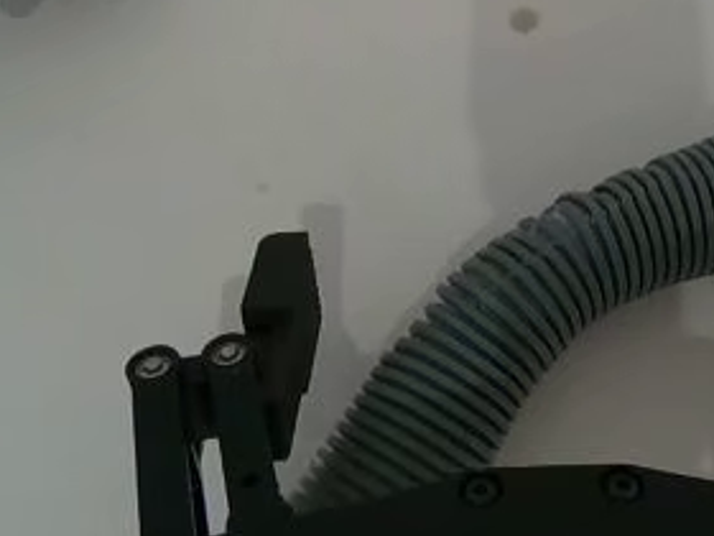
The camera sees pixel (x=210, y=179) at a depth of 0.169 metres.
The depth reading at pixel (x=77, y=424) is 0.164 metres.
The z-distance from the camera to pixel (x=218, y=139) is 0.171 metres.
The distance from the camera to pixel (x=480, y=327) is 0.144 metres.
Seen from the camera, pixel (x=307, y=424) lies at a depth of 0.167 metres.
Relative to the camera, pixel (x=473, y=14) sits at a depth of 0.166 metres.
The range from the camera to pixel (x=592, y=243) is 0.147 metres.
